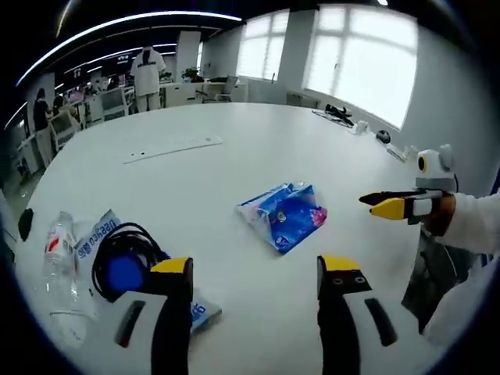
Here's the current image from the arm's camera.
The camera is 8 in above the table.
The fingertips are 3 in off the table.
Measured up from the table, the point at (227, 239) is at 0 in.
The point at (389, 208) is 4 in above the table.
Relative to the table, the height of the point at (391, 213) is 4 in.
